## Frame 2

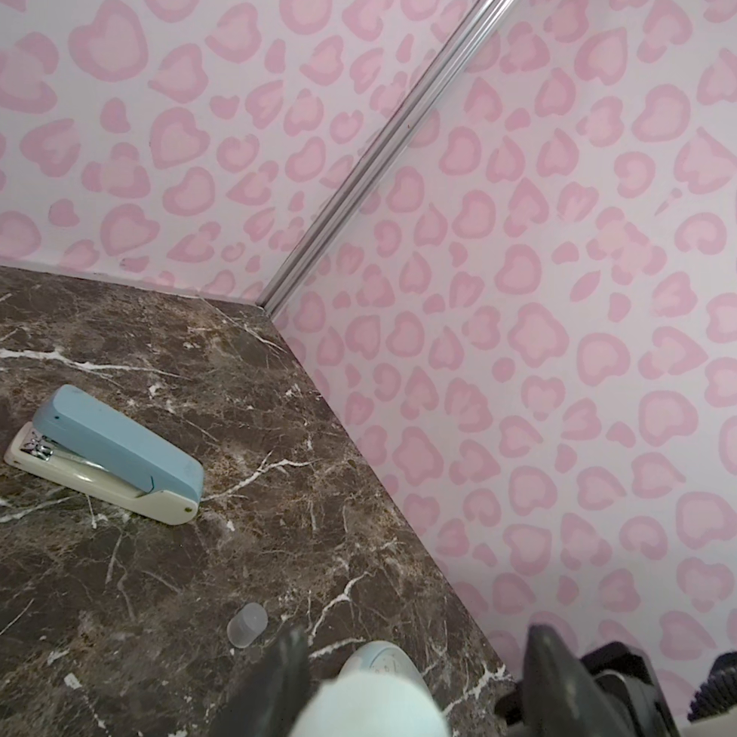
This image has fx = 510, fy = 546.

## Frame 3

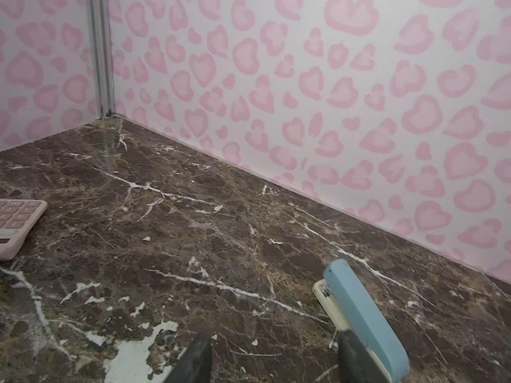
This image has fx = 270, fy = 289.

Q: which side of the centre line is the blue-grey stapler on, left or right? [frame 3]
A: Right.
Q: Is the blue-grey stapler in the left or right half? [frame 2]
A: Left.
